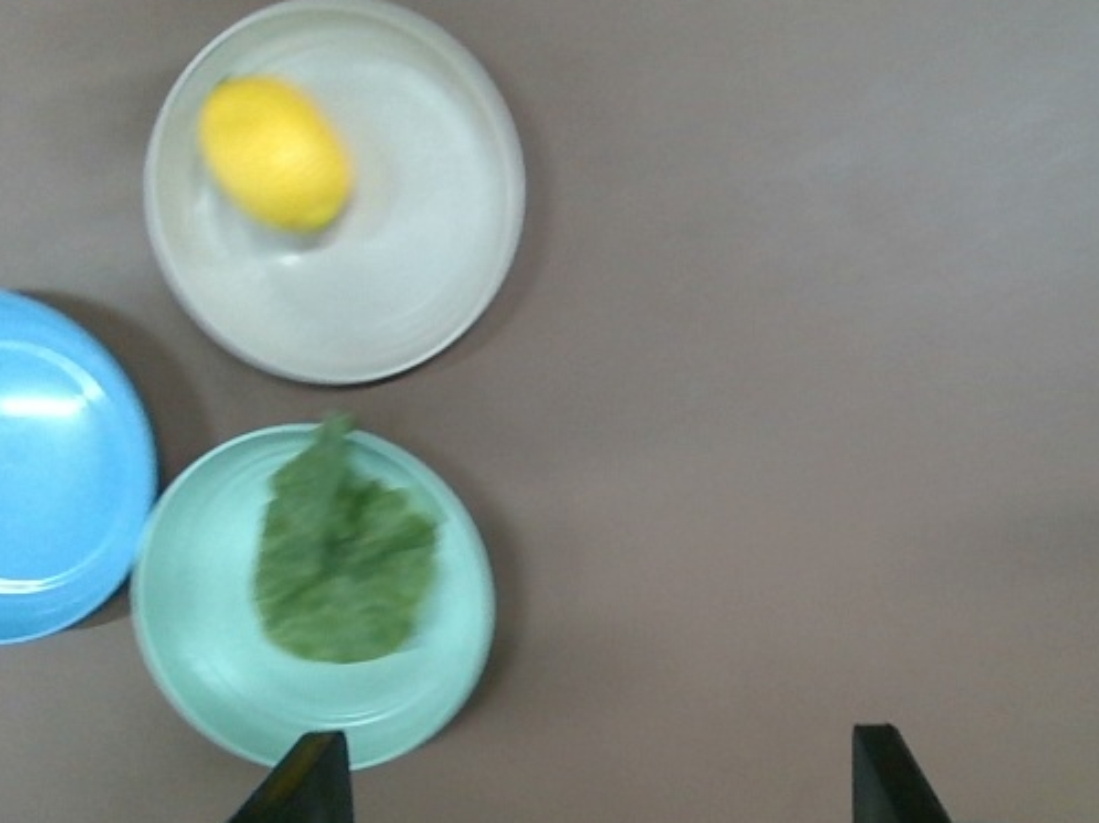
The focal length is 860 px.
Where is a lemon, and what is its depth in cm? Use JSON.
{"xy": [274, 153], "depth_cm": 40.3}
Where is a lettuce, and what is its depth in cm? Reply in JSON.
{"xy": [343, 557], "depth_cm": 46.4}
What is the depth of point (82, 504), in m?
0.478
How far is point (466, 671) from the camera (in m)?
0.466
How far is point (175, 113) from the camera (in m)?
0.438
